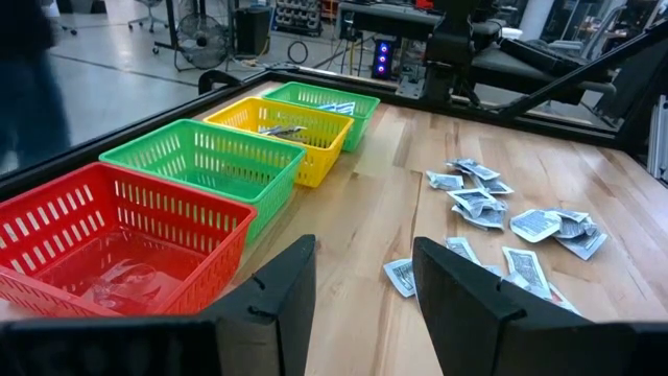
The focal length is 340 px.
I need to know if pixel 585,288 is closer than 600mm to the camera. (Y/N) Y.
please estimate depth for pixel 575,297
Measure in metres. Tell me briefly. The range from the camera to pixel 575,297 is 0.294m.
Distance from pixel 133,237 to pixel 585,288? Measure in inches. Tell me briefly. In the real scene, pixel 585,288 and pixel 133,237 are separated by 16.0in, point to point.
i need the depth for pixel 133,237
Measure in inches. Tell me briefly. Pixel 133,237 is at a depth of 11.4in.
